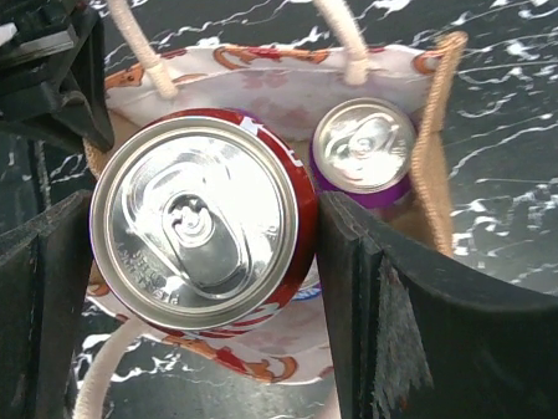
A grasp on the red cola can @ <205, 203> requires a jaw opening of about 5.8 centimetres.
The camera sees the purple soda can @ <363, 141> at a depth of 26.6 centimetres.
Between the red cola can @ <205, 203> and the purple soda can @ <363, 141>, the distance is 16.3 centimetres.
